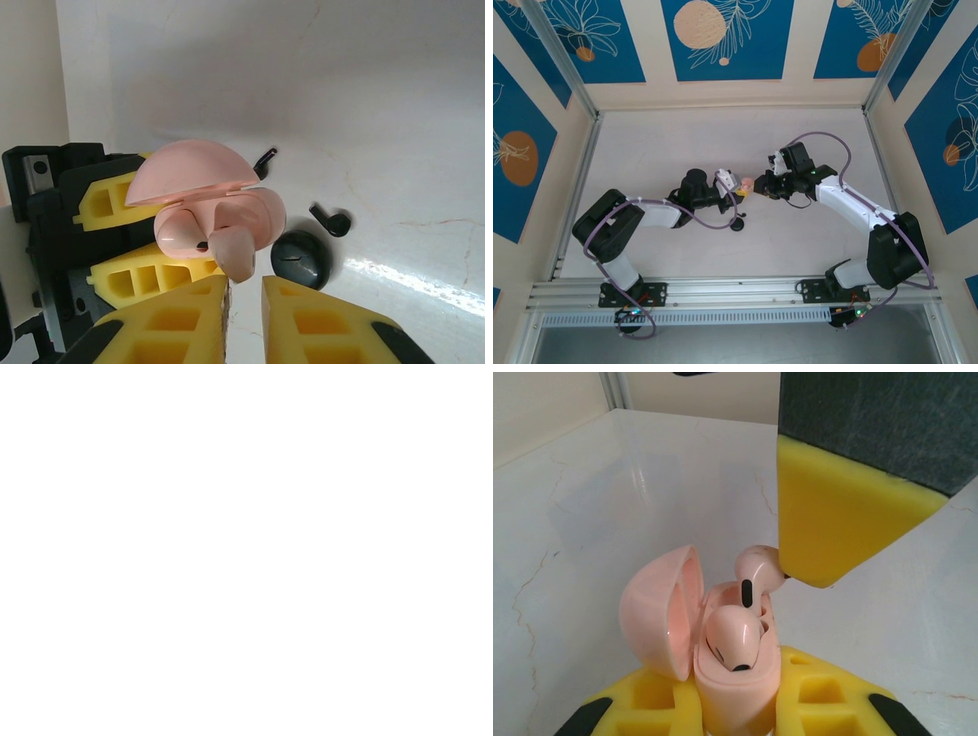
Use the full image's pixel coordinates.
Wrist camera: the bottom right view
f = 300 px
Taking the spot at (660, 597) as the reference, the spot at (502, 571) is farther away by 22 centimeters.
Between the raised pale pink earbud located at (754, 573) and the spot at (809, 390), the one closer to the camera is the spot at (809, 390).
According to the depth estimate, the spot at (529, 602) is 26 centimeters from the camera.
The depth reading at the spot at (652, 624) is 6 centimeters.
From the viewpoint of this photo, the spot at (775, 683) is 7 centimeters away.
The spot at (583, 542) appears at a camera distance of 31 centimeters.
